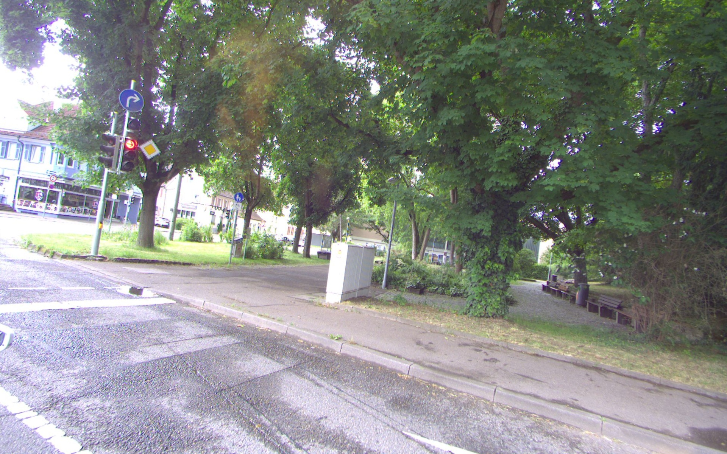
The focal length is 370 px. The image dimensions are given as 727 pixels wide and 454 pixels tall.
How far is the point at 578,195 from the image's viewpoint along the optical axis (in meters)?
7.13

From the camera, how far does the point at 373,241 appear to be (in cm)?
7215

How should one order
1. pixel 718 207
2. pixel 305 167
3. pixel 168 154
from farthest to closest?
pixel 305 167 → pixel 168 154 → pixel 718 207

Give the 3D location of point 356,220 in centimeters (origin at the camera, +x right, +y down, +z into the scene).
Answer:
(-127, -232, 5412)

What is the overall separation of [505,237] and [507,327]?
6.11ft

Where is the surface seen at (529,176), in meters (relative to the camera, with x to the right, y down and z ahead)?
(3.61, -1.28, 8.21)

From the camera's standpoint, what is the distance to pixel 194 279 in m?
9.87

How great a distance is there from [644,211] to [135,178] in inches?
626

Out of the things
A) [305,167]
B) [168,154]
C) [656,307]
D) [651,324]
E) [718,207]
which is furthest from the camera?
[305,167]

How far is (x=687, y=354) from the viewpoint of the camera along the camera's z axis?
7492mm

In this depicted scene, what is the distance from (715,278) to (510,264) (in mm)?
3782

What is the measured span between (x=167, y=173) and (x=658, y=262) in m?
17.1

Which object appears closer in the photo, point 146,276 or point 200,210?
point 146,276

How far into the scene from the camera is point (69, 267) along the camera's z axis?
8918 millimetres

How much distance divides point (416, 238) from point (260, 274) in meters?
30.1

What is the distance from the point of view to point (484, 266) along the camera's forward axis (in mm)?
8552

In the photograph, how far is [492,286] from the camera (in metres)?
8.53

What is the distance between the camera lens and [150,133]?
45.4 ft

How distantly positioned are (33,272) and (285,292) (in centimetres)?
523

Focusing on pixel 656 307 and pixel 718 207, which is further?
pixel 718 207

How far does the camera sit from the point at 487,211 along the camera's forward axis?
8.23m

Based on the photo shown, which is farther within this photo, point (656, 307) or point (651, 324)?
point (651, 324)

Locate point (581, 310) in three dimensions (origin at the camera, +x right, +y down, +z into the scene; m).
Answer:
(9.23, 3.03, 15.98)
